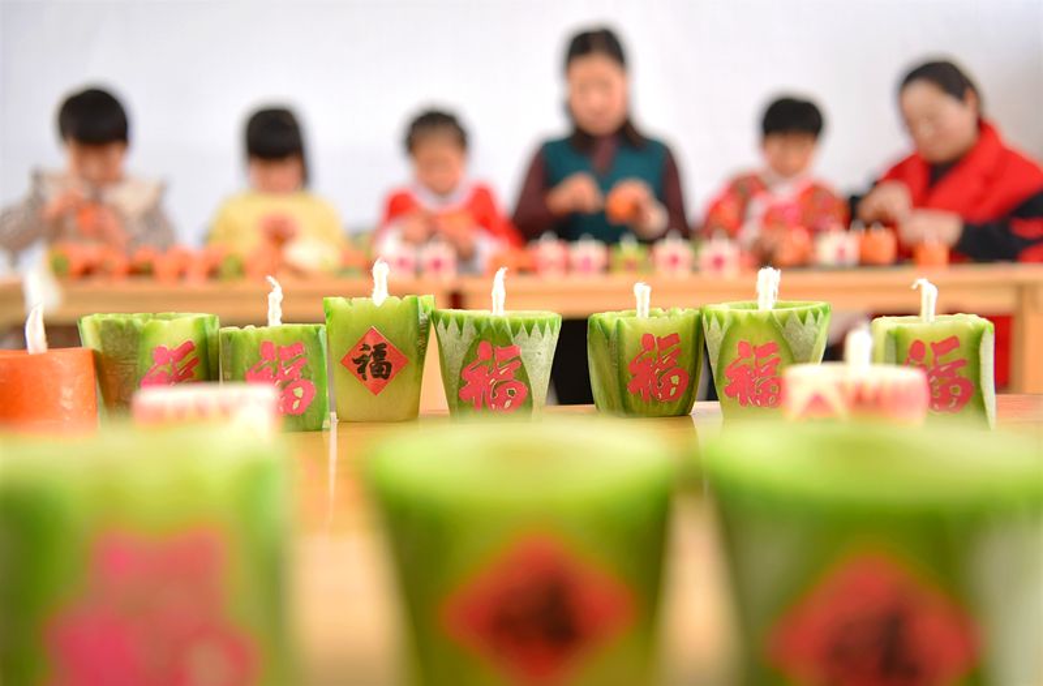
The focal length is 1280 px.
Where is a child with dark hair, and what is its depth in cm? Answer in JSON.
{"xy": [778, 185], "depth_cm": 348.6}
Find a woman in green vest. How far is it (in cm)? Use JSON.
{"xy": [597, 180], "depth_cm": 314.6}
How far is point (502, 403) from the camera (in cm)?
127.3
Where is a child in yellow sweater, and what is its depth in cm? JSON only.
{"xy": [275, 193], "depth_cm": 340.3}
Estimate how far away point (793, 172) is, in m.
3.430
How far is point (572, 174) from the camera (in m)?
3.152
